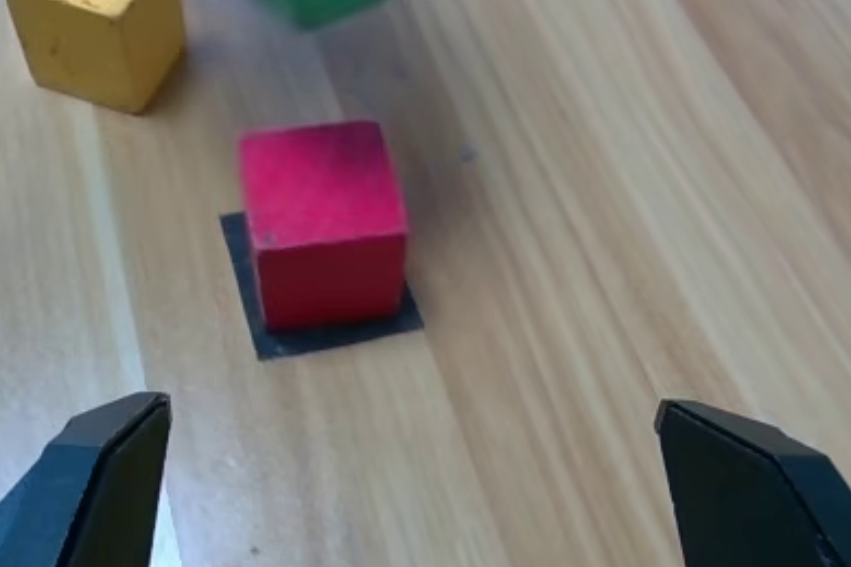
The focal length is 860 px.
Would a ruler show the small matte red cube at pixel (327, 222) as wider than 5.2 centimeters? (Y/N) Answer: N
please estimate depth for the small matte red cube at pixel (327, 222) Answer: Approximately 21.9 centimeters.
